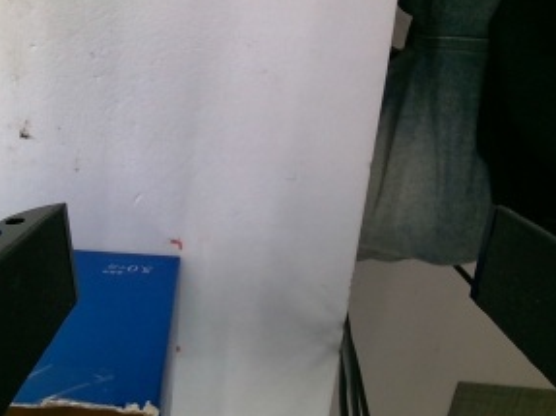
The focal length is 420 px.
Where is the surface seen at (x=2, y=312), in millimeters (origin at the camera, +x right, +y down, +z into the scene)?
(-45, 17, 65)

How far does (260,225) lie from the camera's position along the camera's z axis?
333mm

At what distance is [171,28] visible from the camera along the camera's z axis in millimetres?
282

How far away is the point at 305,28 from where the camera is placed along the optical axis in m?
0.298

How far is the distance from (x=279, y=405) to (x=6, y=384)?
355 millimetres

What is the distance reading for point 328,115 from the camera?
1.042 ft

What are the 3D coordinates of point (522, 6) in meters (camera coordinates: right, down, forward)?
(0.189, -0.158, 0.347)

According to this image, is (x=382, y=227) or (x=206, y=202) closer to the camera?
(x=206, y=202)

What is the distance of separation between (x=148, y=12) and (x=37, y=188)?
0.150 meters

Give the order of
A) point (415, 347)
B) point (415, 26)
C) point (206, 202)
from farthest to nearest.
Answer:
point (415, 347) > point (415, 26) > point (206, 202)

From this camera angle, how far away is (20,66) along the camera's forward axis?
272mm

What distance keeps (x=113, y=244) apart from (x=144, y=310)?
0.092 meters

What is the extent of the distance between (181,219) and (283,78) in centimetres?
13.0

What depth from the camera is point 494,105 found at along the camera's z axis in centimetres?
37.8

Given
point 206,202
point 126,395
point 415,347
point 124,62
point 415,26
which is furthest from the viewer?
point 415,347

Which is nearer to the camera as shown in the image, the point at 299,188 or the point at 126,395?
the point at 126,395

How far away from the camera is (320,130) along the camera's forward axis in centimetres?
32.0

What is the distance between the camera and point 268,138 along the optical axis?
315 mm

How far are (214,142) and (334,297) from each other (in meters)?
0.164

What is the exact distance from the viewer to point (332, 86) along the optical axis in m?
0.312

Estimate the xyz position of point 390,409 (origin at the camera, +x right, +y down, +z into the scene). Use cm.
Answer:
(31.3, 56.7, 121.3)

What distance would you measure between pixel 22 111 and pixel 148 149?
0.300ft

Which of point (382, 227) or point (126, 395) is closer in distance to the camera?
point (126, 395)
